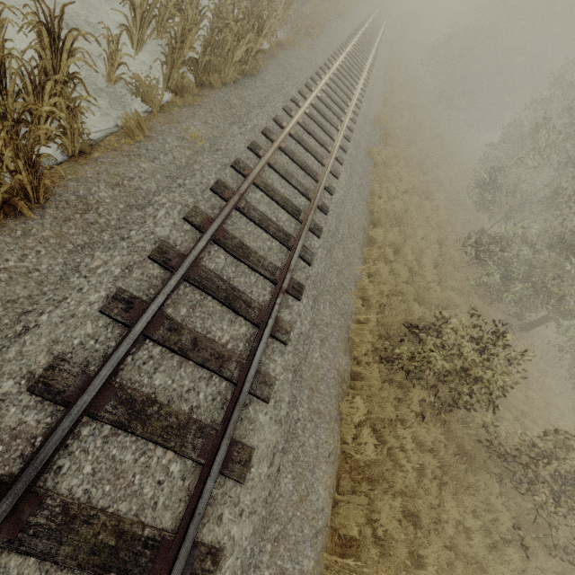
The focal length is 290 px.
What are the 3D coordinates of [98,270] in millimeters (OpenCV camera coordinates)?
(-2392, -210, 3637)

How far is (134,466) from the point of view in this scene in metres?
2.96

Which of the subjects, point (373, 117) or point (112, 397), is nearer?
point (112, 397)

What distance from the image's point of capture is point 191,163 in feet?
18.4

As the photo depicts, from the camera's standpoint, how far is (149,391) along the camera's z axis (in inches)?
132

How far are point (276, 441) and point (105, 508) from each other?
2.03 meters

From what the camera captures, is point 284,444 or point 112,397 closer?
point 112,397

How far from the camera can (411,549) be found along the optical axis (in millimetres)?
5051

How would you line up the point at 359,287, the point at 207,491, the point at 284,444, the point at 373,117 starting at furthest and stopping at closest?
the point at 373,117
the point at 359,287
the point at 284,444
the point at 207,491

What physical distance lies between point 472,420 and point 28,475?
9.20 metres

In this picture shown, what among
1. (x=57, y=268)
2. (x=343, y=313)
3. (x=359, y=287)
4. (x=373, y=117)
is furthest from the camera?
(x=373, y=117)

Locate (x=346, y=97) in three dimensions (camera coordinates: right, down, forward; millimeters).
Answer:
(2648, -8551, 12938)

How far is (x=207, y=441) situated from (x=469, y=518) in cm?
618

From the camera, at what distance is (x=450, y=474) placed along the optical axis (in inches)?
247

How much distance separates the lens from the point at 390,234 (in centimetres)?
973

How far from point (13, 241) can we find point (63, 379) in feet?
5.89

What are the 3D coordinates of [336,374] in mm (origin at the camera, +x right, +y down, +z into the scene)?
(921, 1632, 5410)

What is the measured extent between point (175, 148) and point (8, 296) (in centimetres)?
378

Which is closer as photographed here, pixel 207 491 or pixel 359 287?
pixel 207 491

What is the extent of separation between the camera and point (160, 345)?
11.9 ft

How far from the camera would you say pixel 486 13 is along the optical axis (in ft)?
83.1

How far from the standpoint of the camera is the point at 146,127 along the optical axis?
5699mm

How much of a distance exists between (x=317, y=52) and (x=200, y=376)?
53.6 ft
